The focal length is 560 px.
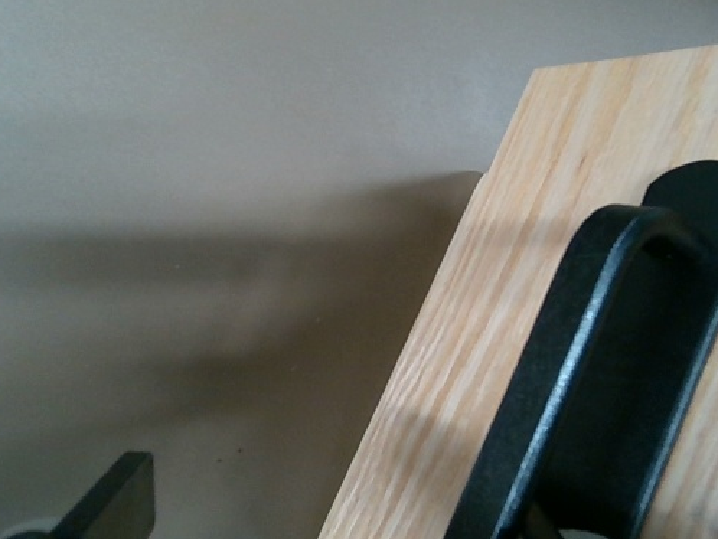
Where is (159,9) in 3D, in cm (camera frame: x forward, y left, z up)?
(28.2, 10.3, 13.4)

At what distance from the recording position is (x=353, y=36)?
33.9cm

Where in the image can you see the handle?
(580, 408)

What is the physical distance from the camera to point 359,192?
36.2cm

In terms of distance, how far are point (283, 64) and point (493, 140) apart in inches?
6.73

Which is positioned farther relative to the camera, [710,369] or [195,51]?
[195,51]

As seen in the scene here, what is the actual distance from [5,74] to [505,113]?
1.036 ft

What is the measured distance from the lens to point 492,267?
0.20 m

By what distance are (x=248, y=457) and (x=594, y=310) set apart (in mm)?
287

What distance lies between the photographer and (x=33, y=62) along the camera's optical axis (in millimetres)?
259

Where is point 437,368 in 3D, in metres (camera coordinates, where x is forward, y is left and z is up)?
(0.200, -0.028, -0.035)

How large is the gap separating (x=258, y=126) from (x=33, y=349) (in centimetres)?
16.8

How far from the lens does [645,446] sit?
0.450 ft

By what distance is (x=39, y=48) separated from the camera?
25.9cm

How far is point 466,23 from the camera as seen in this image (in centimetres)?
38.0

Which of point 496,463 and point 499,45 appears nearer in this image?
point 496,463

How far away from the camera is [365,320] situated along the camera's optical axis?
1.261 ft

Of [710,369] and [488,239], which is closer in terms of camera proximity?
[710,369]
